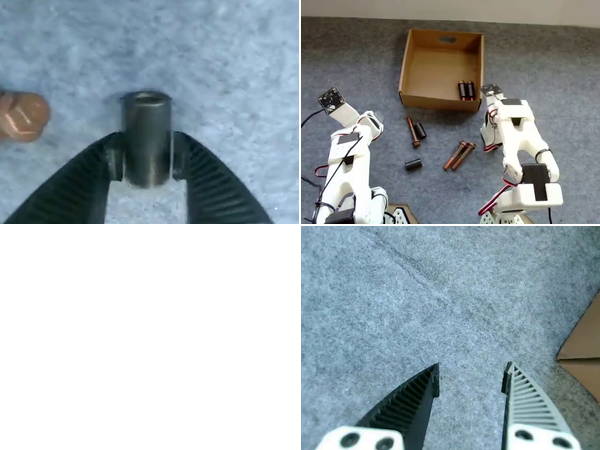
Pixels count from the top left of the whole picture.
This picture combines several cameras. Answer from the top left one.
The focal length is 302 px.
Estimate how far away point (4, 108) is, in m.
0.108
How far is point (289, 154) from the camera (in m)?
0.129
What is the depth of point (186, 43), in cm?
10.6
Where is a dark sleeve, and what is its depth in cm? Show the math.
Location: (146, 123)
Opposite edges: (146, 91), (146, 187)
Size in pixels = 187 − 91 = 96 px
Physical size ≈ 3.6 cm
Depth = focal length × physical size ÷ size in pixels = 302 × 3.6 ÷ 96 = 11.3 cm
